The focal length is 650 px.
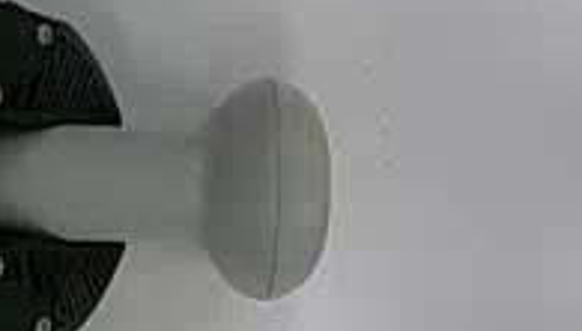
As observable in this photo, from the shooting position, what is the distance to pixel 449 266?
33.6 centimetres

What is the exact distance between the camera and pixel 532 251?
37.8cm

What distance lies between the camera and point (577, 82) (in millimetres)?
415

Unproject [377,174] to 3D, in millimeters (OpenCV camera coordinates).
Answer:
(42, 4, 310)

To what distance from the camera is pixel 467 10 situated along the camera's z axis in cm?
35.4

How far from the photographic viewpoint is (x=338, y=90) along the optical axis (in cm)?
29.8

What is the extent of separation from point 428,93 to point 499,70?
63mm

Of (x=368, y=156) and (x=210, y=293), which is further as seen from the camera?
(x=368, y=156)

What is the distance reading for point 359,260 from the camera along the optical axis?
0.301 metres

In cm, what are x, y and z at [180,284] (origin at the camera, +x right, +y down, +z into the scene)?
(-4.2, 4.6, 25.0)

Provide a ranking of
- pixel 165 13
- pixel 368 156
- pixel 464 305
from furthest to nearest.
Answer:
pixel 464 305 > pixel 368 156 > pixel 165 13

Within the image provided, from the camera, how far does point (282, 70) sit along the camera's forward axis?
281mm

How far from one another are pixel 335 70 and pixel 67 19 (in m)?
0.119

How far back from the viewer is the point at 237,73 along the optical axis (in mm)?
268

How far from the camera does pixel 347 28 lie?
0.304 metres

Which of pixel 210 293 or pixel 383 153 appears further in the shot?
pixel 383 153

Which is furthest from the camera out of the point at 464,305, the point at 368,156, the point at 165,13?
the point at 464,305

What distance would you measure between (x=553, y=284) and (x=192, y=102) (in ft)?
0.851

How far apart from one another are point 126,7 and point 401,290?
0.181 metres

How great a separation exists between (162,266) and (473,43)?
8.37 inches

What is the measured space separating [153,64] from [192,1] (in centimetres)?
3.1

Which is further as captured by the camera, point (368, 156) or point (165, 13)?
point (368, 156)

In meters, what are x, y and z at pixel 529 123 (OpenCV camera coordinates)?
(0.143, -0.025, 0.382)
